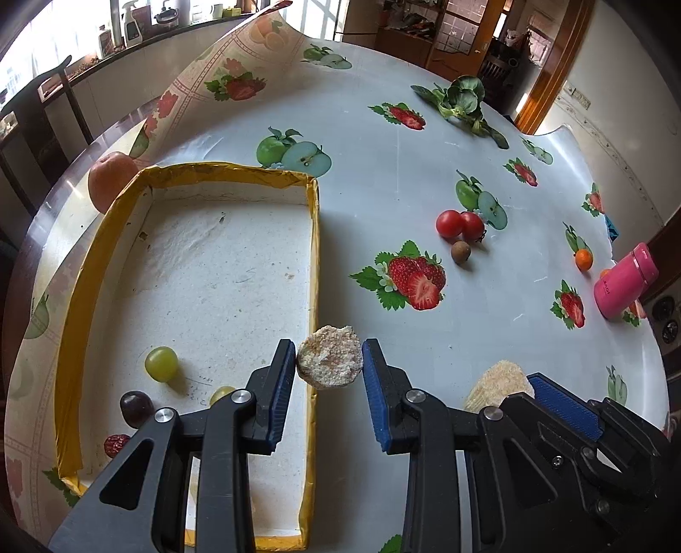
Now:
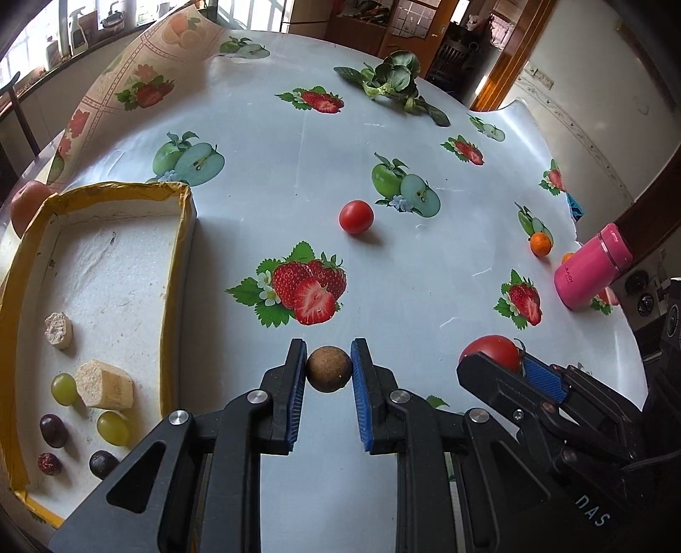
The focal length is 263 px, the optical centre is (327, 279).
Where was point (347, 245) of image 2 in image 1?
[443, 247]
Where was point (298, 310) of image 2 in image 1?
[412, 297]
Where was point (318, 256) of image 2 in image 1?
[423, 254]
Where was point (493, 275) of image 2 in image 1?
[548, 283]
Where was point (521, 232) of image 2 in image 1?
[568, 248]
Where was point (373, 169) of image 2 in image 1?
[456, 185]
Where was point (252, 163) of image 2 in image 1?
[357, 167]
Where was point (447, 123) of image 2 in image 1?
[506, 146]
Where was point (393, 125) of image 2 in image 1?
[466, 145]
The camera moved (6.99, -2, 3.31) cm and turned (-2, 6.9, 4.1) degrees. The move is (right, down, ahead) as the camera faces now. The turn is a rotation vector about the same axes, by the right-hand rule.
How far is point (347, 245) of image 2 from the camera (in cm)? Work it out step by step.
Same point in image 1: (443, 247)
Lens distortion: too large to triangulate
Depth ≈ 23.8 cm
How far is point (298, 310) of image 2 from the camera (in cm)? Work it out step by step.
Same point in image 1: (412, 297)
Lens distortion: small
Corrected for the turn = (412, 297) rotated by (2, -6.9, -4.1) degrees = (379, 283)
Parallax in x = 379 − 298 = 81 px
Pixels from centre = 379 − 327 = 52 px
Depth = (focal length × move right − pixels from centre × move ahead) ÷ parallax = (263 × 6.99 − 52 × 3.31) ÷ 81 = (1838.37 − 172.12) ÷ 81 = 1666.25 ÷ 81 = 20.6 cm
